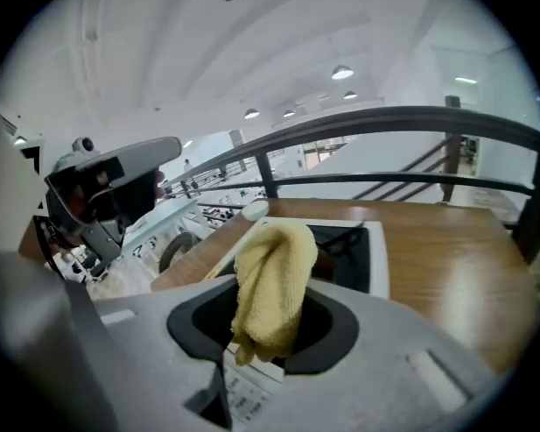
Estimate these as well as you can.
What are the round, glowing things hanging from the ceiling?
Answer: Ceiling lamps
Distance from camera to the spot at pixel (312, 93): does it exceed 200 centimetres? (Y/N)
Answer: Y
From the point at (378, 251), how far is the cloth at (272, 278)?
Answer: 17.6 centimetres
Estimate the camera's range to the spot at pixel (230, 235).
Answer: 45.5 centimetres
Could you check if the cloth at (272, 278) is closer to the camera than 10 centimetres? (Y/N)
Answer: Y
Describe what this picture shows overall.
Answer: A fuzzy yellow cloth hangs in front of the camera, held at the gripper, above a brown tabletop with a white-framed dark item on it. Dark rails run behind the table, and part of a robot arm or similar machinery is at the left. The room beyond is bright and white with hanging lamps.
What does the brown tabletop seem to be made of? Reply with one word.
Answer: Wood
